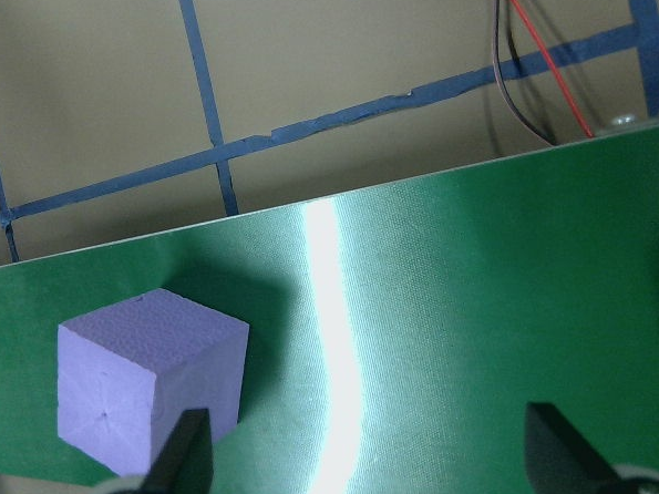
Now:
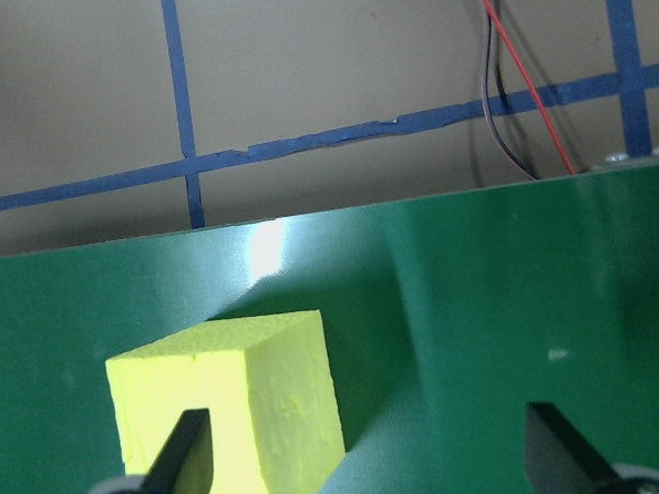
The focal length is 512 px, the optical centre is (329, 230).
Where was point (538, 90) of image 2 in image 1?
[552, 50]
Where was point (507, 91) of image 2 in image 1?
[520, 54]
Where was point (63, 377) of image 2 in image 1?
hidden
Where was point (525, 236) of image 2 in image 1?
[532, 207]
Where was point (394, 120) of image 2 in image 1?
[409, 93]
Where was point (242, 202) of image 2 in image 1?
[269, 184]
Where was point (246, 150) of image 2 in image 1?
[269, 134]
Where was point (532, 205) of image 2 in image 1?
[537, 176]
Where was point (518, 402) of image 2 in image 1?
[534, 367]
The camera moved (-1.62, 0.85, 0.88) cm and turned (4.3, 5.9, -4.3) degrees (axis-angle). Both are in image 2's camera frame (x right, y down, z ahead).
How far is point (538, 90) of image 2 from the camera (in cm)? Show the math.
Match in image 1: (552, 50)
Lens distortion: small
Without the rotation = (552, 50) rotated by (-4.3, -5.9, 4.3) degrees = (498, 112)
Shift in x = 498 - 538 = -40 px
Pixels from centre = 498 - 329 = 169 px
Depth = (focal length * move right - pixels from centre * move ahead) / shift = (512 * (-1.62) - 169 * 0.88) / (-40) = (-829.44 - 148.72) / (-40) = -978.16 / (-40) = 24.5 cm
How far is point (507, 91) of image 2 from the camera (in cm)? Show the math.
Match in image 1: (520, 54)
Lens distortion: small
Without the rotation = (520, 54) rotated by (-4.3, -5.9, 4.3) degrees = (469, 113)
Shift in x = 469 - 507 = -38 px
Pixels from centre = 469 - 329 = 140 px
Depth = (focal length * move right - pixels from centre * move ahead) / shift = (512 * (-1.62) - 140 * 0.88) / (-38) = (-829.44 - 123.2) / (-38) = -952.64 / (-38) = 25.1 cm
